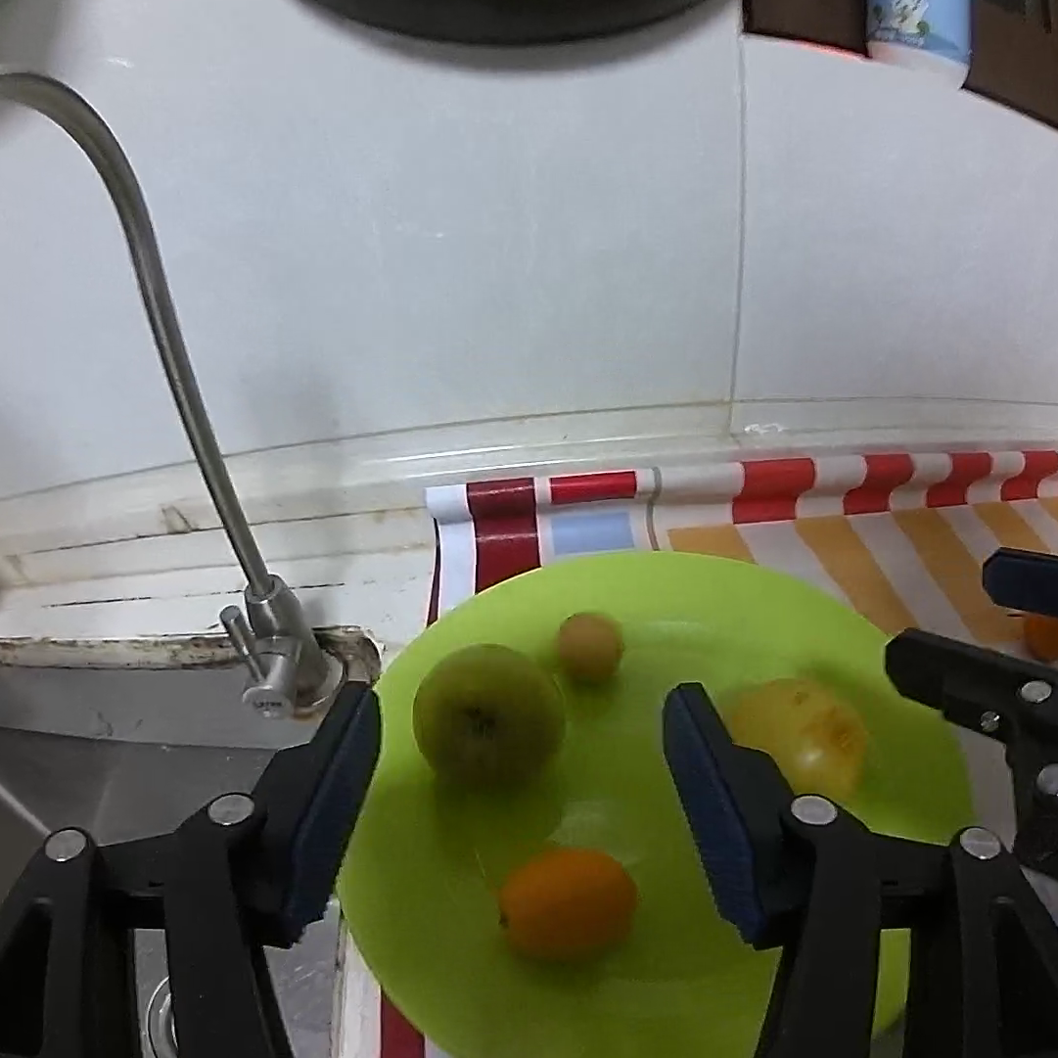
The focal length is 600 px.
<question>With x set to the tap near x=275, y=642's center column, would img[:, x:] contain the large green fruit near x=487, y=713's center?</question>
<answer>Yes.</answer>
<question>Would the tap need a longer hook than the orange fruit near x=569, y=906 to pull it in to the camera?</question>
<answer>Yes.</answer>
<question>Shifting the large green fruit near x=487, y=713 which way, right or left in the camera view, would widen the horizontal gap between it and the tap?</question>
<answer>Right.</answer>
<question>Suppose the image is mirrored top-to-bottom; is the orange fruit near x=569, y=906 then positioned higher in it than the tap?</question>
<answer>Yes.</answer>
